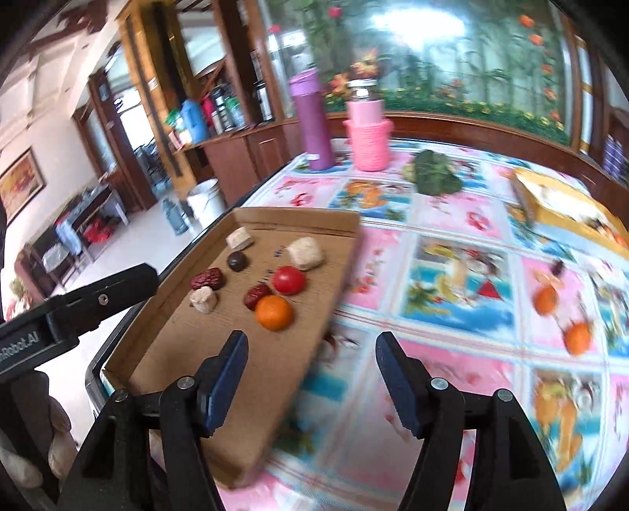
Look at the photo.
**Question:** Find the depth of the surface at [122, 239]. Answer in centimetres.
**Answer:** That's 247.5 centimetres.

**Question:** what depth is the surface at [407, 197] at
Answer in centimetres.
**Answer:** About 35.9 centimetres.

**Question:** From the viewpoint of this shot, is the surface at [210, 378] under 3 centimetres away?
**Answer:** No.

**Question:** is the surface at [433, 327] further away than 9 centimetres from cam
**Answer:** Yes.

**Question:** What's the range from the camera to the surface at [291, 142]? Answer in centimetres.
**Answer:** About 138.0 centimetres from the camera.

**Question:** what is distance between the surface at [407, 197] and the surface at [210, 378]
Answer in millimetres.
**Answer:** Looks like 377 millimetres.

